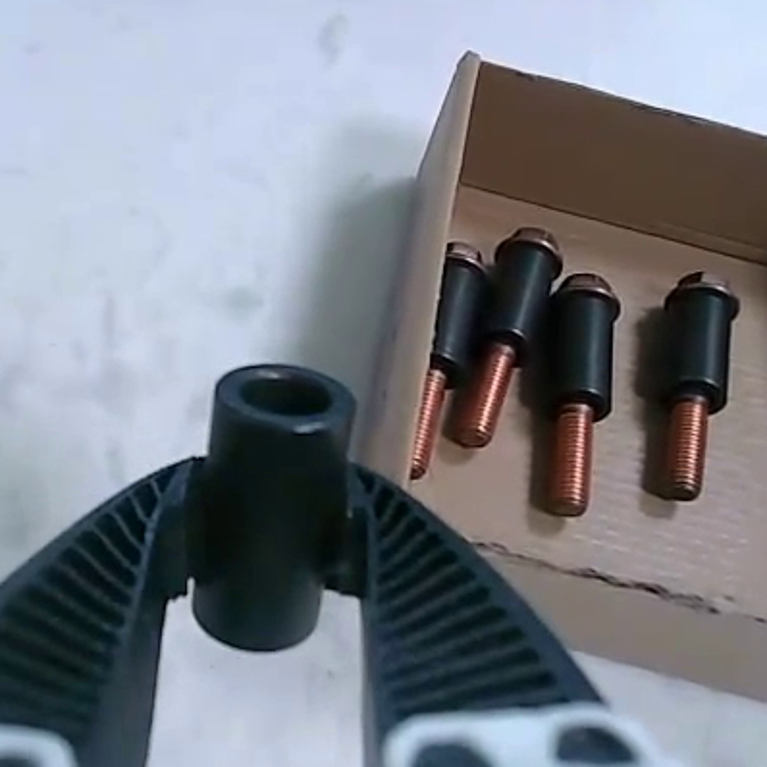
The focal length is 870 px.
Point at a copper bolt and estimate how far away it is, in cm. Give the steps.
Pixel: (478, 409)
Endpoints: (465, 446), (500, 343)
Size in pixels = √((500 - 465)² + (446 - 343)²) = 109 px
True size ≈ 3.1 cm
Depth = focal length · true size / size in pixels = 870 · 3.1 / 109 = 24.7 cm
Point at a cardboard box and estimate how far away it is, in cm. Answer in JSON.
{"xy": [752, 588], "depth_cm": 22.4}
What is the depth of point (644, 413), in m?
0.25
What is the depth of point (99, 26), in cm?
31.6
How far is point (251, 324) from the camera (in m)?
0.25
